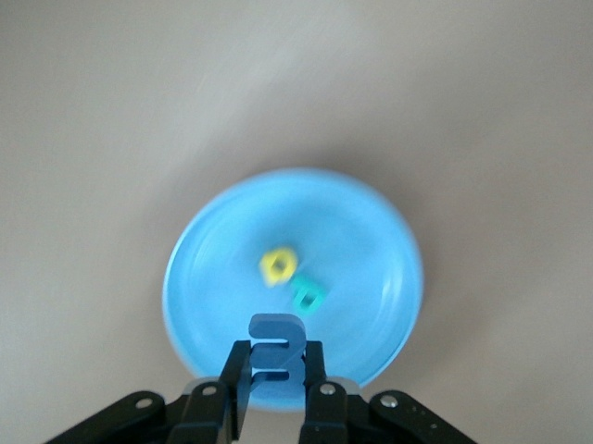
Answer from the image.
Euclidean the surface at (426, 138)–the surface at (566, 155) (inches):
4.8
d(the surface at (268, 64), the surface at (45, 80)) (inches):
6.0
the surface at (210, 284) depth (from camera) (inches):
11.2
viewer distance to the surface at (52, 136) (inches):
9.9
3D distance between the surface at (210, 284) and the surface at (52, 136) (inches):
6.1
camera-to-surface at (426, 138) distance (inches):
10.9
